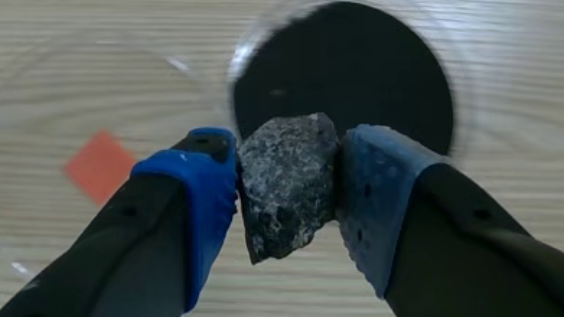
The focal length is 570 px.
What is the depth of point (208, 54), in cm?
21.6
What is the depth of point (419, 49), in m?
0.22
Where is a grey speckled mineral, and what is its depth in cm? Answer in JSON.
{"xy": [282, 173], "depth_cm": 13.5}
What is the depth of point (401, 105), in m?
0.21
